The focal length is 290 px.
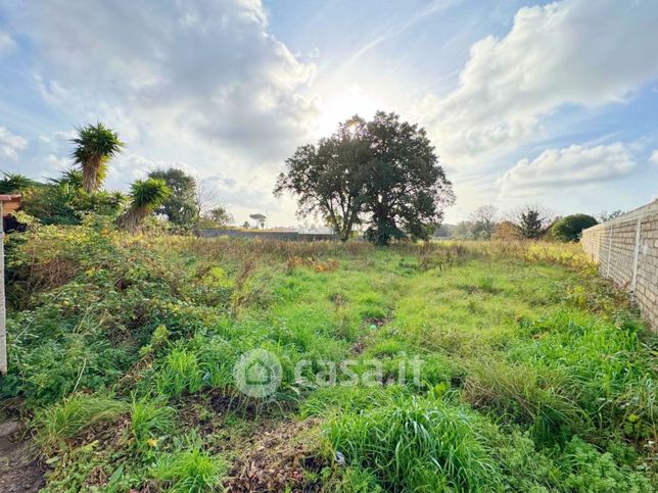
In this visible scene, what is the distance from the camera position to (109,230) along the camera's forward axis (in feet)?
15.8

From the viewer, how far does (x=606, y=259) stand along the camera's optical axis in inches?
278

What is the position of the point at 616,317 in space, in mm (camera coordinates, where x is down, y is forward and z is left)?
(896, 3645, -3605)

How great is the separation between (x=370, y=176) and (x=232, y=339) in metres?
15.0

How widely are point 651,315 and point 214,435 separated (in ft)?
16.1

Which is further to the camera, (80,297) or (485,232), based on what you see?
(485,232)

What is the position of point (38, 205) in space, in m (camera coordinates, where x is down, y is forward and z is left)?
(-0.87, 6.18, 6.18)

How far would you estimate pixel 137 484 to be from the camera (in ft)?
5.48

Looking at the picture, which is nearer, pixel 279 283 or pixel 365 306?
pixel 365 306

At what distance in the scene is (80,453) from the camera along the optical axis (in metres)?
1.88

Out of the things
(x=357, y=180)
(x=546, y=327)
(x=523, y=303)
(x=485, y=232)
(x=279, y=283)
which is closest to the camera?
(x=546, y=327)

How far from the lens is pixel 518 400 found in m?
2.38

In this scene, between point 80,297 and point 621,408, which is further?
point 80,297

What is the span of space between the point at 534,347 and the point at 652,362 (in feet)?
2.89

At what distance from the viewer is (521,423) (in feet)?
7.53

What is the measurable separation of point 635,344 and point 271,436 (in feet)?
12.5

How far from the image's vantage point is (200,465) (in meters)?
1.70

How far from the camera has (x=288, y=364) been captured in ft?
9.60

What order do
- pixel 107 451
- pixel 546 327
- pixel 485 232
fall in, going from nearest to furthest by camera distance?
pixel 107 451 < pixel 546 327 < pixel 485 232

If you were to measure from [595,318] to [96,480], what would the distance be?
543cm

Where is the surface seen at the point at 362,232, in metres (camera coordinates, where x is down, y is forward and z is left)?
(-0.96, 19.58, -2.24)

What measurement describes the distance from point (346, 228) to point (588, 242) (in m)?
12.8

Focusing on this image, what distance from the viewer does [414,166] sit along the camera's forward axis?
1712 centimetres
